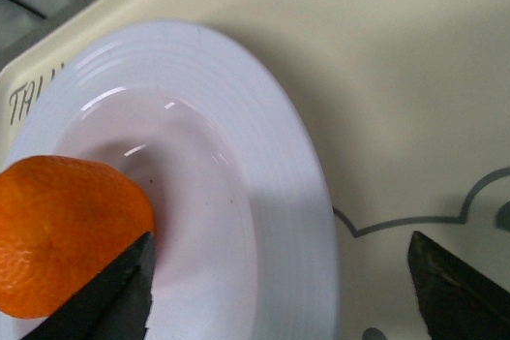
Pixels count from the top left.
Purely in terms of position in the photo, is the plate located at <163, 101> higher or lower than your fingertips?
The plate located at <163, 101> is higher in the photo.
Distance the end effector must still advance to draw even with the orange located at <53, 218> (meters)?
Still 0.038 meters.
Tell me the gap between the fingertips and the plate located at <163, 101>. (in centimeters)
Something like 11.2 centimeters.
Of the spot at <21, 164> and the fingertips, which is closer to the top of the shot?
The spot at <21, 164> is nearer the top of the shot than the fingertips.
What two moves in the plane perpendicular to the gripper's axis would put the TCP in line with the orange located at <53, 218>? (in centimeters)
It's 8.0 centimeters left and 2.4 centimeters down in the gripper's frame.
